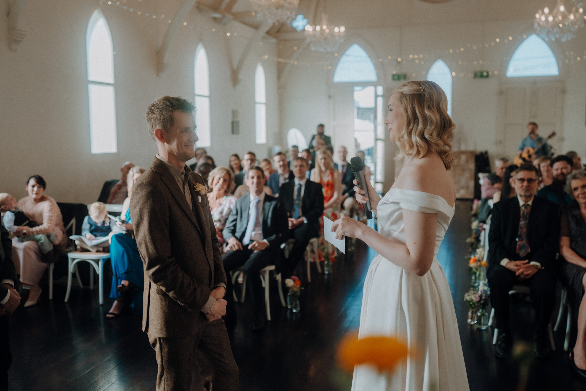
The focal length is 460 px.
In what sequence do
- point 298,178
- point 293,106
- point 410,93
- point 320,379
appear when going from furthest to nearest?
point 293,106
point 298,178
point 320,379
point 410,93

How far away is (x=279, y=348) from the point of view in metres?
3.50

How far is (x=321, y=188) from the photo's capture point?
17.5 ft

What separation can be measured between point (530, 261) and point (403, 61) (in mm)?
9673

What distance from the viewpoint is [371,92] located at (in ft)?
41.8

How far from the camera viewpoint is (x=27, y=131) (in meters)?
5.86

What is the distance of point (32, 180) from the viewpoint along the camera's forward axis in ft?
15.5

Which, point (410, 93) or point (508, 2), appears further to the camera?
point (508, 2)

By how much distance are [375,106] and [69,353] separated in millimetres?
10751

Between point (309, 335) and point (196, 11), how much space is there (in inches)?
307

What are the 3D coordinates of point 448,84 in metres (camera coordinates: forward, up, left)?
(12.02, 2.88, -4.04)

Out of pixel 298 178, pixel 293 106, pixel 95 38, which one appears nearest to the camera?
pixel 298 178

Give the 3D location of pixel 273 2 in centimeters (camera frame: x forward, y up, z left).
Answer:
(716, 298, 31)

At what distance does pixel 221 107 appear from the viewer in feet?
34.9

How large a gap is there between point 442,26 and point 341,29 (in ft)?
13.2

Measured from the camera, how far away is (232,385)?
6.66 feet

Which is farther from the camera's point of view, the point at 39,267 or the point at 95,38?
the point at 95,38

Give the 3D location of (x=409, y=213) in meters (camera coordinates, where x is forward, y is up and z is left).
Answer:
(1.49, -0.06, -0.38)

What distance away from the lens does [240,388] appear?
2.91 meters

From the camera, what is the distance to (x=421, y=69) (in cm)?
1213

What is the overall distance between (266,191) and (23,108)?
321 centimetres

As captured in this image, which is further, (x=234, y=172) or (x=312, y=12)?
(x=312, y=12)

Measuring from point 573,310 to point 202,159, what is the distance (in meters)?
5.41
